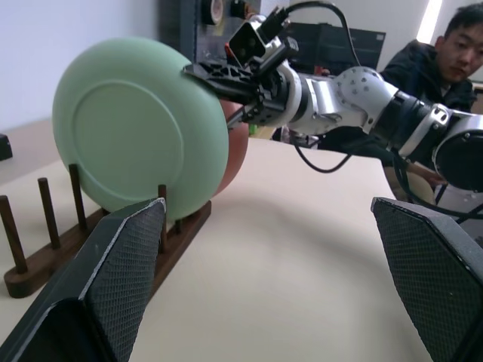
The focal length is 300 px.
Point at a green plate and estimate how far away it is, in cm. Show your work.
Location: (139, 127)
Opposite edges: (81, 54), (199, 208)
Span in pixels = sqrt((199 - 81)**2 + (208 - 54)**2) = 194 px
Physical span ~ 17.2 cm
Depth = focal length * physical span / span in pixels = 300 * 17.2 / 194 = 26.6 cm
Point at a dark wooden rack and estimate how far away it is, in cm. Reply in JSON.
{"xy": [32, 271], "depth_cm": 26.5}
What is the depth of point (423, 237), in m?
0.074
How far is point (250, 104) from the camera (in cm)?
30.3
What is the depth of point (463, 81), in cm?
98.2
